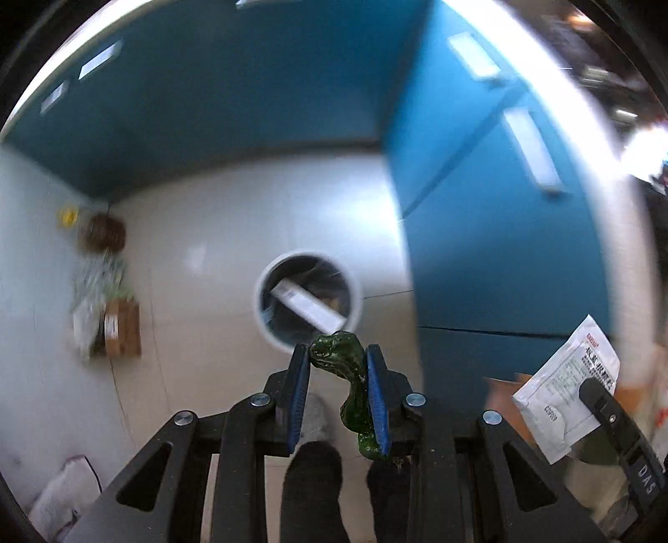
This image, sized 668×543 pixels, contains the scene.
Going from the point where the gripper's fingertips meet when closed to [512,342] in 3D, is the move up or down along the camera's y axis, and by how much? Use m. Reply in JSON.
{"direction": "down", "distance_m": 0.060}

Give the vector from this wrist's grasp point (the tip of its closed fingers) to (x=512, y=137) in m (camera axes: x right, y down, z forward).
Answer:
(0.254, -0.243, 0.120)

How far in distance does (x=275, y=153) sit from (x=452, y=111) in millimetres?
641

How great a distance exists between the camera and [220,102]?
497 millimetres

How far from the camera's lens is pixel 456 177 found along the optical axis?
43.0 centimetres

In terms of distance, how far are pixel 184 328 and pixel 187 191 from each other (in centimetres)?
52.6

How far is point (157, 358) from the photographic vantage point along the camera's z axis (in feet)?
2.526

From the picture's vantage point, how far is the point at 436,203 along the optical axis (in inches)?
21.22

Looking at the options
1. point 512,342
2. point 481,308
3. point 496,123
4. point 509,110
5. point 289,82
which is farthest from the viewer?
point 289,82

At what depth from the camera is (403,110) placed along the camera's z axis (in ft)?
1.907

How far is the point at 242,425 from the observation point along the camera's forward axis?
0.064 metres

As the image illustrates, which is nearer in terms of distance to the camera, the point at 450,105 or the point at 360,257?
the point at 450,105

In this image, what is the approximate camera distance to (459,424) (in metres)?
0.067

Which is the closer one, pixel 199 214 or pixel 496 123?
pixel 496 123

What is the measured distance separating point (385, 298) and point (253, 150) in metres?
0.694

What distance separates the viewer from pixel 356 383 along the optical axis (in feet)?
0.364

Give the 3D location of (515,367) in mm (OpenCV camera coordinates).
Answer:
(290, 134, 314)

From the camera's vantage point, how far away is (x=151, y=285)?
2.606 ft

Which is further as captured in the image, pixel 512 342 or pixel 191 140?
pixel 191 140

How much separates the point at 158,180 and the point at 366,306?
3.103 feet

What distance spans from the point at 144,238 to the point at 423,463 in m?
1.118

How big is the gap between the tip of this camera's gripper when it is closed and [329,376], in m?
0.733

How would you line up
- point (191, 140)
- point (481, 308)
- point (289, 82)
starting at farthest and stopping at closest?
point (191, 140)
point (289, 82)
point (481, 308)

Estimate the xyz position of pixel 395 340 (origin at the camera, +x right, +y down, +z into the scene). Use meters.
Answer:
(0.207, 0.192, 0.832)

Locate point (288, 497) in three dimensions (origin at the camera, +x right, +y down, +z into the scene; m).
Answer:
(-0.116, 0.538, 0.463)

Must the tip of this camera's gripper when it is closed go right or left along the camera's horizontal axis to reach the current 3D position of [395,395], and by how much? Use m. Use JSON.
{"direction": "right", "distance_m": 0.022}

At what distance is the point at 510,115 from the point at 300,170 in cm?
75.6
